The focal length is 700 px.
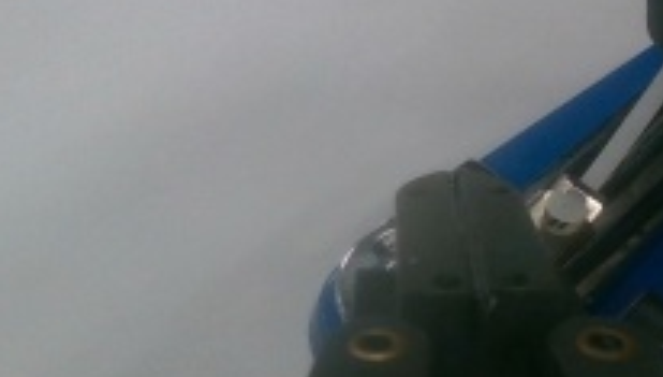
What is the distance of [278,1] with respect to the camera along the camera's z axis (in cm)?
20.6

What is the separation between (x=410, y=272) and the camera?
0.274 ft

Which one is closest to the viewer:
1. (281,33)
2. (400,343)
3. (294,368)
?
(400,343)

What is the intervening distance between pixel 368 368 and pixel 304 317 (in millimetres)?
74

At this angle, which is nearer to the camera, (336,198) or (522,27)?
(336,198)

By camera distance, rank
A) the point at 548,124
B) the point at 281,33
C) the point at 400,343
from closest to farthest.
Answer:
the point at 400,343
the point at 548,124
the point at 281,33

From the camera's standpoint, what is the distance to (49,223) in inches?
6.16

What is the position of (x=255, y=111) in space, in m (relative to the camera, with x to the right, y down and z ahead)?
(-0.019, -0.019, 0.178)

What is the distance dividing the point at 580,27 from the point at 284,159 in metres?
0.098

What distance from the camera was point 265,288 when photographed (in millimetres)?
145

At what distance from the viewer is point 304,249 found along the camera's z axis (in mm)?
152

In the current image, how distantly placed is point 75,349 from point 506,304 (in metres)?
0.093

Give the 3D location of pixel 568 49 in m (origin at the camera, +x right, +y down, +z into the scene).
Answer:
(0.067, -0.039, 0.193)

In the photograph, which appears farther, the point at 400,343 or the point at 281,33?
the point at 281,33

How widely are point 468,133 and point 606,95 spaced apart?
3.4cm

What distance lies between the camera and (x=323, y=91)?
182mm

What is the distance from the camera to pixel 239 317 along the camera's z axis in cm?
14.1

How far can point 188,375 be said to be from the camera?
0.439 feet

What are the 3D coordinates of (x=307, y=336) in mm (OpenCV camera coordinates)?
(-4, 29, 138)

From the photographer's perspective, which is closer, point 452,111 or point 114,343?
point 114,343

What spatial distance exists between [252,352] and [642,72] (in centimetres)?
11.4

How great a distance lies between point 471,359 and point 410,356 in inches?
0.51

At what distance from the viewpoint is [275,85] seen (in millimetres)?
183
